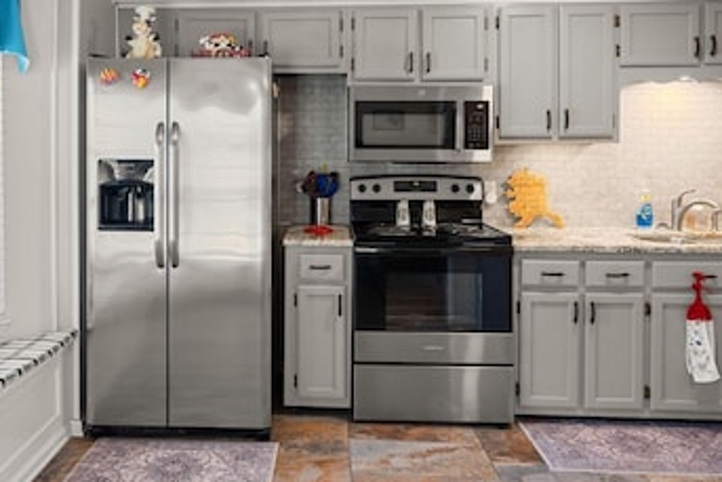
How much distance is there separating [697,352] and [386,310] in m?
1.49

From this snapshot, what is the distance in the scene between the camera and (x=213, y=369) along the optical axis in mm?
3276

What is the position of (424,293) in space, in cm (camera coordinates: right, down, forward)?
(30, 25, 351)

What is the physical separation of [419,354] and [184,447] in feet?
3.99

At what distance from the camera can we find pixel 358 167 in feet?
13.0

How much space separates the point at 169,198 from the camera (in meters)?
3.10

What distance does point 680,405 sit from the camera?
11.9ft

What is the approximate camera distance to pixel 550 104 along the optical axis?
3.73 meters

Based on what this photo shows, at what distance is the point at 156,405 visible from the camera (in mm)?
3271

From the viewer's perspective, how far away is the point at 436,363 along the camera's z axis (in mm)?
3536

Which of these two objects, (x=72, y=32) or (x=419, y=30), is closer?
(x=72, y=32)

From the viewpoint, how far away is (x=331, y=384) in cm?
358

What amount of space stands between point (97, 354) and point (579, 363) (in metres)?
2.37

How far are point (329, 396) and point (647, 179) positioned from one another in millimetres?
2173

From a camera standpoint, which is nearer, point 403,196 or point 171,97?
point 171,97

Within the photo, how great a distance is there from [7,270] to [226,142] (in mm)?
1146

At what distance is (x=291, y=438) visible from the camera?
336cm

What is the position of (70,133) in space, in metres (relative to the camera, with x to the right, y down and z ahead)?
(-1.37, -0.50, 3.08)

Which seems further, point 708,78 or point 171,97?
point 708,78

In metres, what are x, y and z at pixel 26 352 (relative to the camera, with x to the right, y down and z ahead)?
(-1.40, 0.47, 2.80)

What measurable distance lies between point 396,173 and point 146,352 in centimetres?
168
